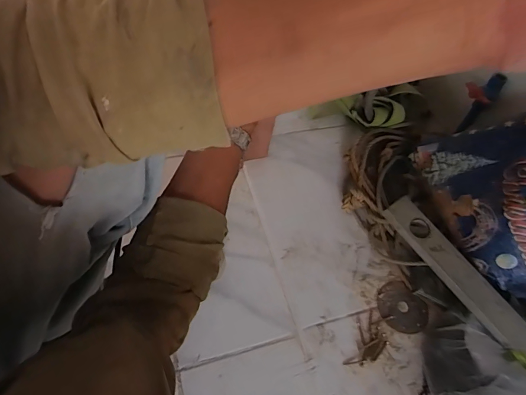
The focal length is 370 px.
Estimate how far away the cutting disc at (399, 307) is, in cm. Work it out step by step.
Opposite edges: (402, 281), (402, 333)
True size ≈ 8.9 cm
Size in pixels = 333 - 281 = 52 px
Distance = focal length * true size / size in pixels = 370 * 8.9 / 52 = 63.3 cm
